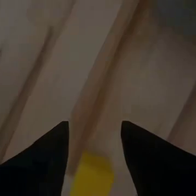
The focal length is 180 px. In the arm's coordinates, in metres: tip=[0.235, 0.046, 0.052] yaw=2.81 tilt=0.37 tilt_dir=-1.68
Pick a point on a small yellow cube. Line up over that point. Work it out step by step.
Small yellow cube: at (91, 175)
Spot straight below the gripper: (96, 120)
Error right in the picture ≈ -0.005 m
Error up in the picture ≈ -0.051 m
Picture right, in the arm's axes = (cos(yaw), sin(yaw)) = (cos(2.81), sin(2.81)) = (-0.946, 0.326)
Picture up, in the arm's axes = (-sin(yaw), cos(yaw)) = (-0.326, -0.946)
Move = error right × picture right + error up × picture up = -0.005 × (-0.946, 0.326) + (-0.051) × (-0.326, -0.946) = (0.021, 0.047) m
Target = tip + move = (0.235, 0.046) + (0.021, 0.047) = (0.256, 0.093) m
Length of the move = √(0.021² + 0.047²) = 0.051 m
Already lined up (within 0.02 m)? 0.051 ≥ 0.02, so no
